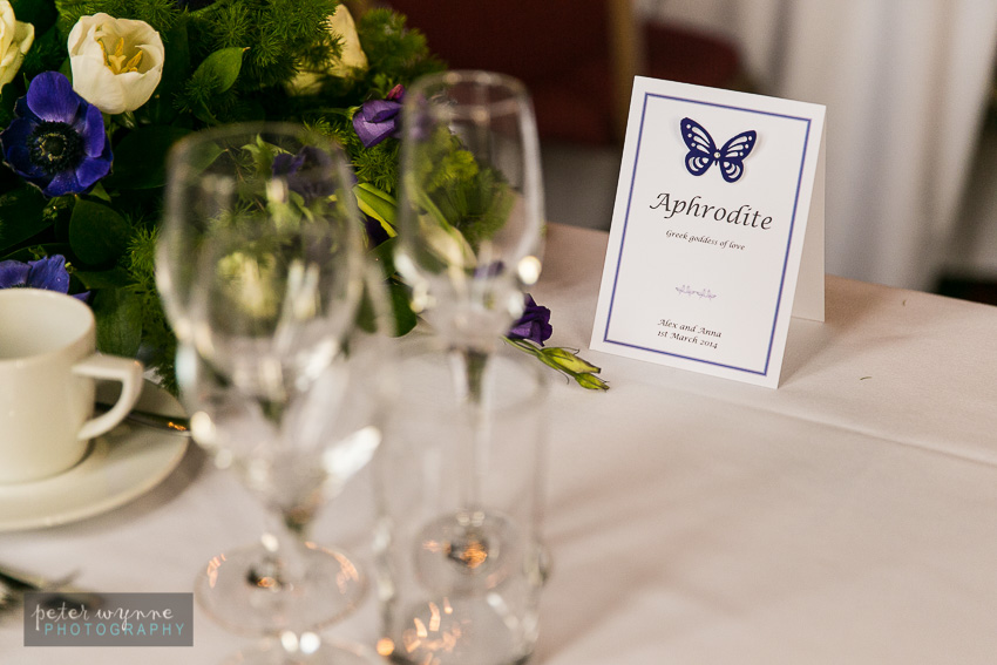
Physically, the wine glass at (469,251) is about 0.196 m in length.
Relative to the camera, the wine glass at (469,251) sits at a depth of 0.596 m.
The breadth of the wine glass at (469,251) is about 0.057 m.
The real width of the place card at (714,230) is roughly 0.104 m.
